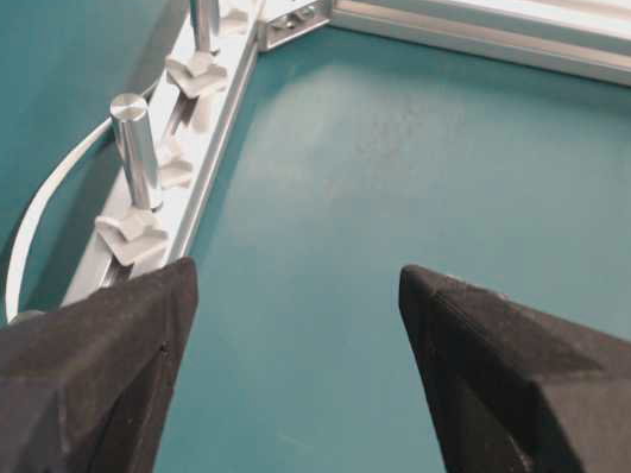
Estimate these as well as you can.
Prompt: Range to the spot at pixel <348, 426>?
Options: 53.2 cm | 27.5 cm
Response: 27.5 cm

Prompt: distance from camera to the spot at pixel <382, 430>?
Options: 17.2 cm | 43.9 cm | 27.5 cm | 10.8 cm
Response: 27.5 cm

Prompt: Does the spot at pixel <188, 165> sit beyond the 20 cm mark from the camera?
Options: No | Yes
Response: Yes

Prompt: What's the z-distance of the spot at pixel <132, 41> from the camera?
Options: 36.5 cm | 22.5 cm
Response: 36.5 cm

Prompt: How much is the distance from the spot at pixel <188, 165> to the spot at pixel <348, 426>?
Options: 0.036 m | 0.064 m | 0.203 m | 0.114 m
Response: 0.114 m

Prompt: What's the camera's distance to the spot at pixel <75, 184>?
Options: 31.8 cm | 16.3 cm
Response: 31.8 cm

